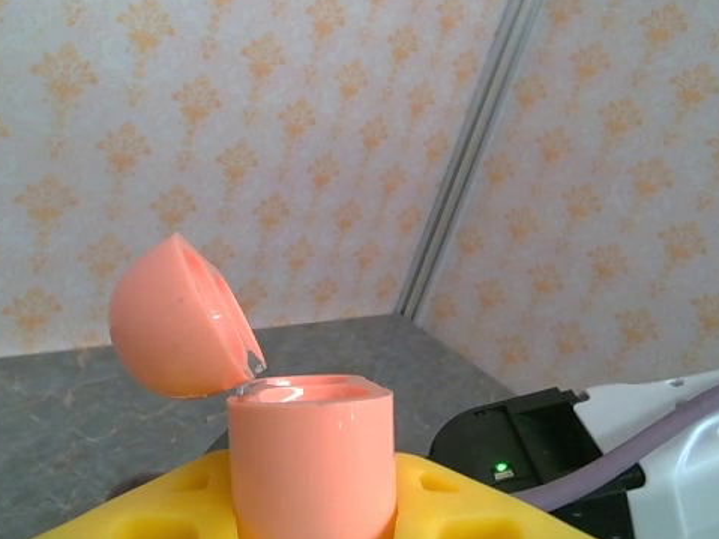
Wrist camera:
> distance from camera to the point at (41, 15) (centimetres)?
49.1 centimetres.
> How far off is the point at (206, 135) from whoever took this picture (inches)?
25.8 inches.
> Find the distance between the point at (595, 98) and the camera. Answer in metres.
0.847 metres.
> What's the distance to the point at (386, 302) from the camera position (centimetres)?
103.3 centimetres.
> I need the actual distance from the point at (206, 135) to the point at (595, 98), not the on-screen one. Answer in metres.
0.541 metres.
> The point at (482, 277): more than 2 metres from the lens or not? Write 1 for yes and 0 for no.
0
